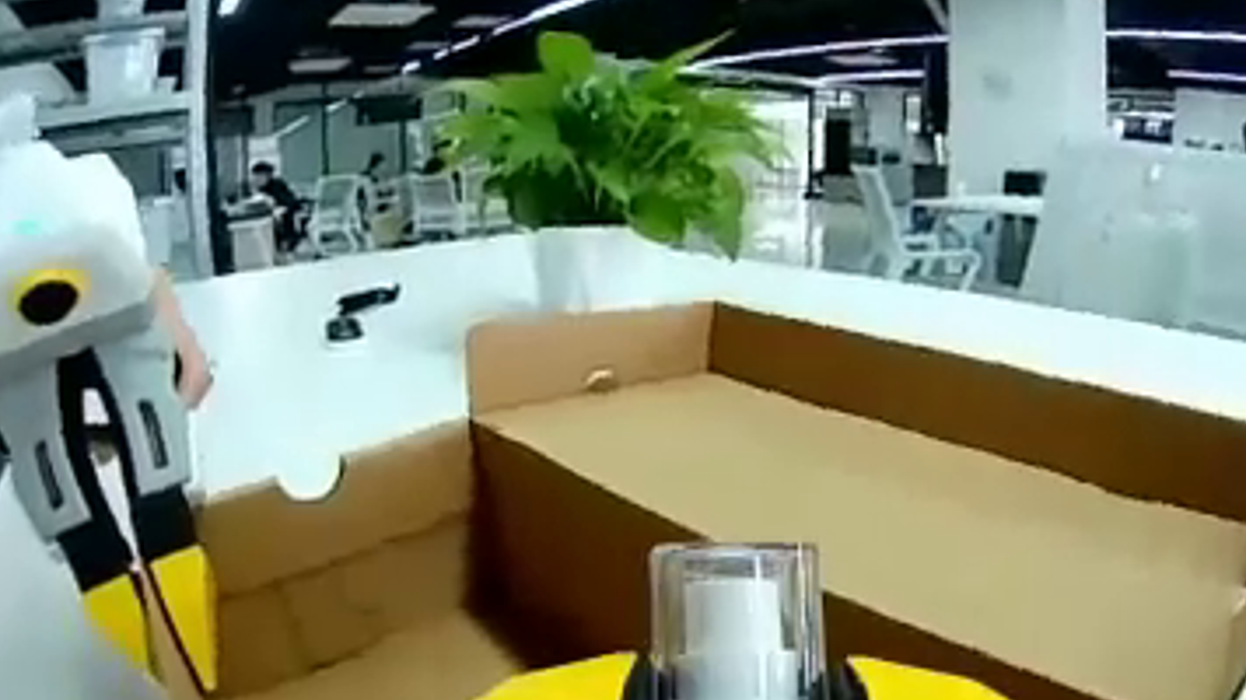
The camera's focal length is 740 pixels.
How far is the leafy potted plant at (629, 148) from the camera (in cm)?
77.0
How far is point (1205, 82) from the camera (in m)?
4.380
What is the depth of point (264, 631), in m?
0.232
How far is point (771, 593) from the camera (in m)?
0.106
